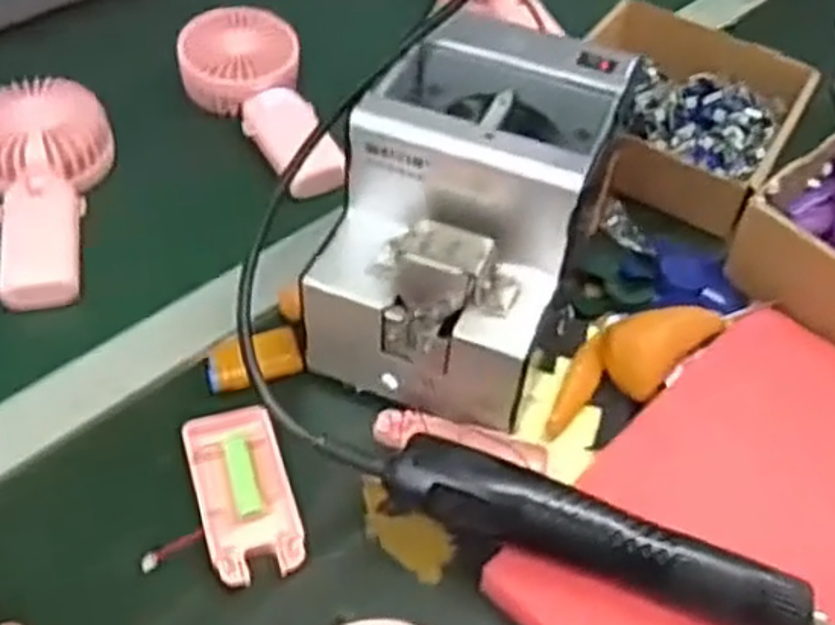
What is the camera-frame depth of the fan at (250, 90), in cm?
69.5
